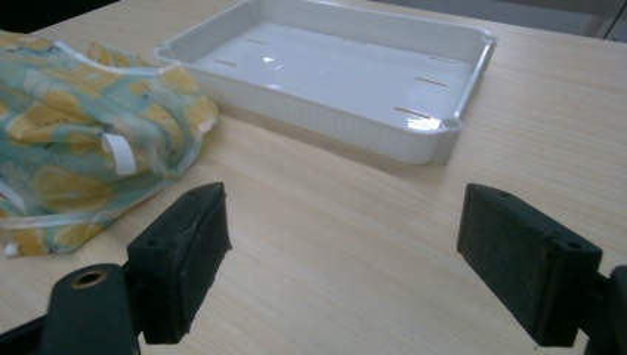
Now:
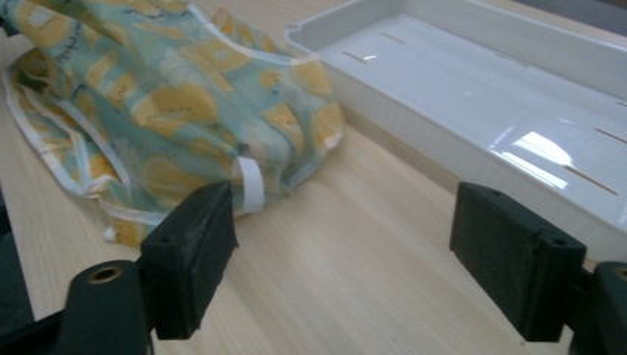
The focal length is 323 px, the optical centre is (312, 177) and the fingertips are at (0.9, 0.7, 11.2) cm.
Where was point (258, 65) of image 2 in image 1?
[128, 79]
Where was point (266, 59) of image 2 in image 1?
[135, 73]
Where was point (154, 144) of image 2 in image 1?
[38, 157]
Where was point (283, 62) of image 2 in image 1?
[151, 73]
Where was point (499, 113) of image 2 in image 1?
[346, 81]
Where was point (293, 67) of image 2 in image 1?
[161, 75]
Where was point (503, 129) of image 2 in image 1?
[350, 92]
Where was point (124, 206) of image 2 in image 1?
[19, 216]
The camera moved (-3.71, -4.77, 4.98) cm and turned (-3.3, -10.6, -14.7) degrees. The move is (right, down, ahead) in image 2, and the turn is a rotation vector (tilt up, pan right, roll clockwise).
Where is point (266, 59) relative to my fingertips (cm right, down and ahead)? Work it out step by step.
In image 1: (135, 73)
Lens distortion: small, but the shift is too small to rely on once the turn is undone
Estimated depth ≈ 22.6 cm
Right of the camera = (x - centre x) · depth / focal length = (266 - 312) · 22.6 / 323 = -3.2 cm
Down from the camera = (y - centre y) · depth / focal length = (59 - 177) · 22.6 / 323 = -8.3 cm
Offset = (right, down, depth) - fingertips = (-3.2, -8.3, 22.6) - (0.9, 0.7, 11.2) = (-4.1, -9.0, 11.4) cm
Between the fingers? no
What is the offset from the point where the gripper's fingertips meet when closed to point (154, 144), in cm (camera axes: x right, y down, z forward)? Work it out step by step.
In image 1: (38, 157)
Lens distortion: small
With the camera's turn undone = (38, 157) rotated by (3.3, 10.6, 14.7) degrees = (139, 88)
Disparity in y = 88 - 144 = -56 px
Pixels from centre = 88 - 177 = -89 px
Depth = (focal length · move down - pixels from centre · move ahead) / disparity = (323 · (-4.77) - (-89) · 4.98) / (-56) = (-1540.71 - (-443.22)) / (-56) = -1097.49 / (-56) = 19.6 cm
Right of the camera = (x - centre x) · depth / focal length = (154 - 312) · 19.6 / 323 = -9.6 cm
Down from the camera = (y - centre y) · depth / focal length = (144 - 177) · 19.6 / 323 = -2.0 cm
Offset = (right, down, depth) - fingertips = (-9.6, -2.0, 19.6) - (0.9, 0.7, 11.2) = (-10.5, -2.7, 8.4) cm
Between the fingers? no
